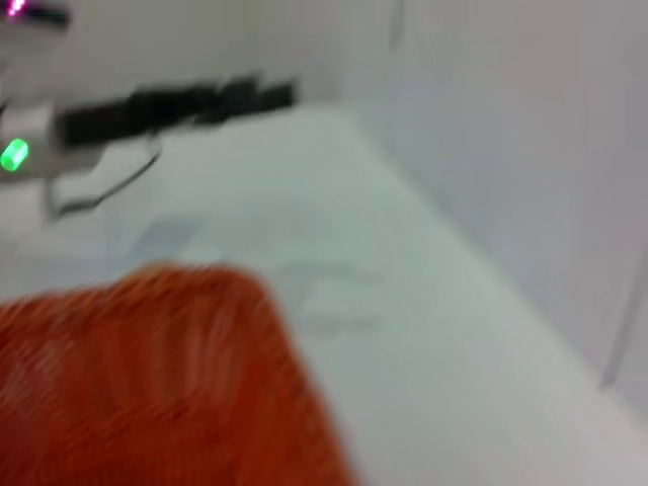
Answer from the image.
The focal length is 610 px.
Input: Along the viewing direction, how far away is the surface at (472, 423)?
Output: Somewhere near 15.9 in.
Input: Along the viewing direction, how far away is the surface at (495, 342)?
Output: Somewhere near 18.6 in.
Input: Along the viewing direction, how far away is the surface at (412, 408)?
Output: Somewhere near 16.4 in.
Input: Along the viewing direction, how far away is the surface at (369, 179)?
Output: Somewhere near 28.2 in.
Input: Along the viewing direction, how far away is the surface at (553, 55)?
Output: Somewhere near 16.2 in.
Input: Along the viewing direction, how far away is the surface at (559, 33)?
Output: Somewhere near 15.8 in.
